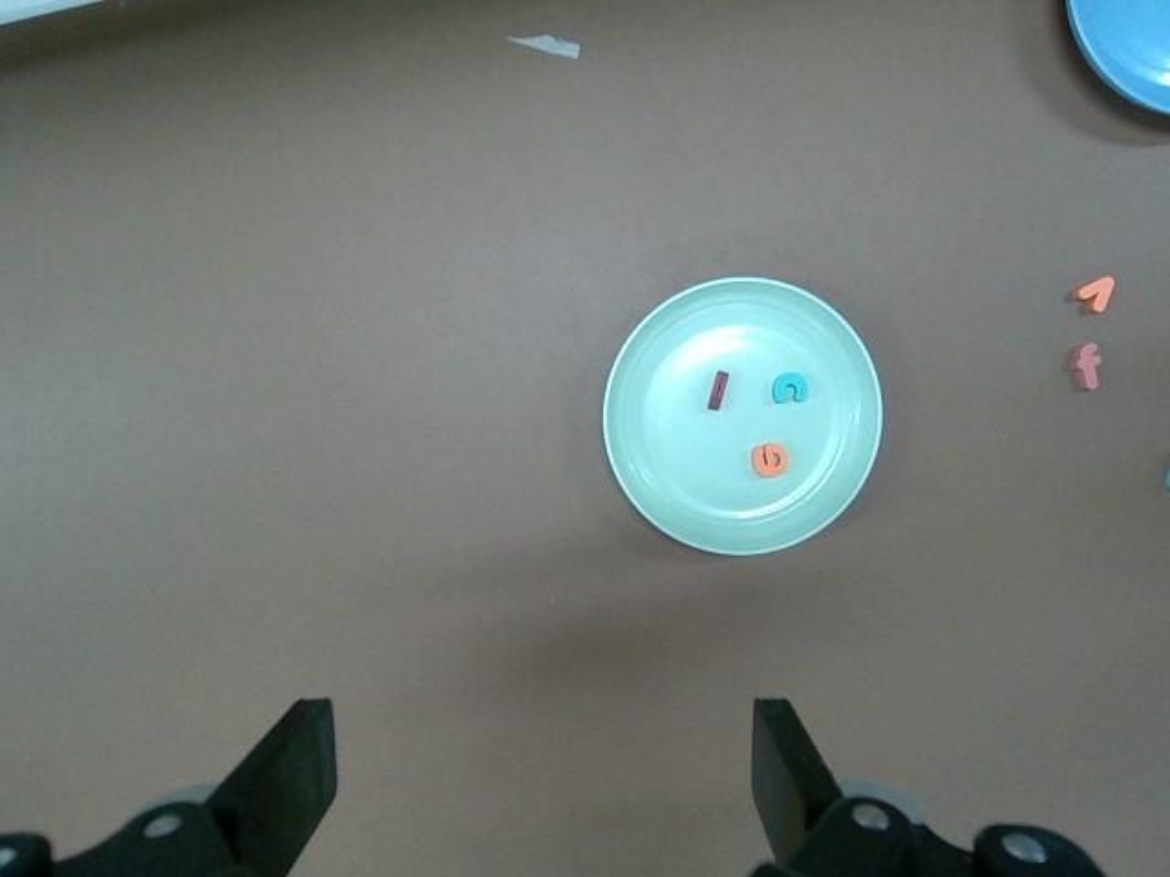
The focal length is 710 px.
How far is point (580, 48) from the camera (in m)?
0.51
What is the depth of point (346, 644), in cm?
54.8
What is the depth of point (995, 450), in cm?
52.3
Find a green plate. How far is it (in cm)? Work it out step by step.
Location: (684, 448)
Opposite edges: (644, 514), (841, 318)
Size in pixels = sqrt((841 - 644)**2 + (514 - 318)**2) = 278 px
Actual size ~ 19.5 cm
Depth = focal length * actual size / size in pixels = 710 * 19.5 / 278 = 49.8 cm
